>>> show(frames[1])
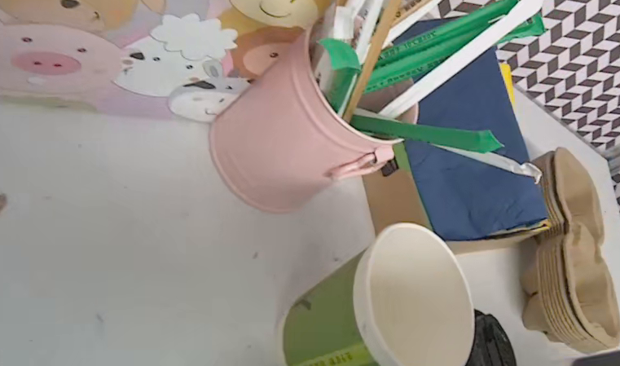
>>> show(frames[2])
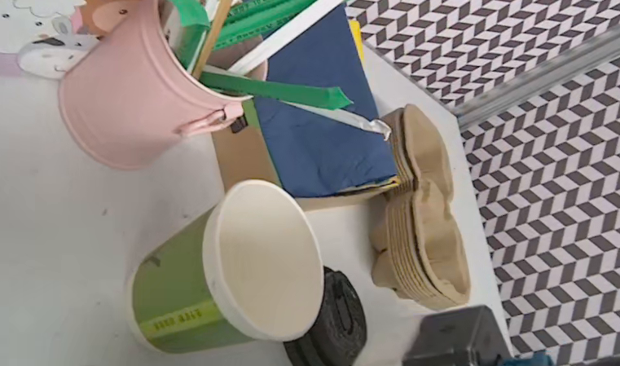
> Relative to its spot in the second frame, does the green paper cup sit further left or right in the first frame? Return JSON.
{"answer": "right"}
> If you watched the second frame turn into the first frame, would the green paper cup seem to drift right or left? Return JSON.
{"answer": "right"}
